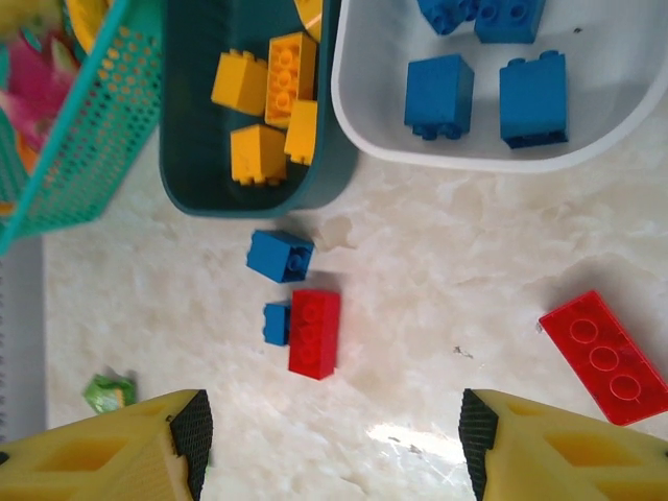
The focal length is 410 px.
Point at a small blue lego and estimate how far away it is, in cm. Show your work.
Pixel: (279, 255)
Opposite edges: (251, 248), (308, 264)
Size in pixels = sqrt((308 - 251)**2 + (264 - 248)**2) = 59 px
Real size ~ 4.7 cm
Distance = focal length * real size / size in pixels = 410 * 4.7 / 59 = 32.7 cm
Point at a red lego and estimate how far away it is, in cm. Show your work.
Pixel: (613, 370)
Opposite edges: (581, 380), (634, 342)
Size in pixels = sqrt((634 - 581)**2 + (380 - 342)**2) = 65 px
Real size ~ 3.1 cm
Distance = focal length * real size / size in pixels = 410 * 3.1 / 65 = 19.6 cm
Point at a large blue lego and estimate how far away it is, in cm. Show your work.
Pixel: (504, 21)
Opposite edges: (476, 21), (540, 21)
Size in pixels = 540 - 476 = 64 px
Real size ~ 3.5 cm
Distance = focal length * real size / size in pixels = 410 * 3.5 / 64 = 22.4 cm
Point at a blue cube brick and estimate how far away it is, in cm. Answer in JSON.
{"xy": [534, 88], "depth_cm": 21.2}
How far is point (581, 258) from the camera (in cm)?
23.1
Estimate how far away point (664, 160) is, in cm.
21.1
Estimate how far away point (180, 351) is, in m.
0.43
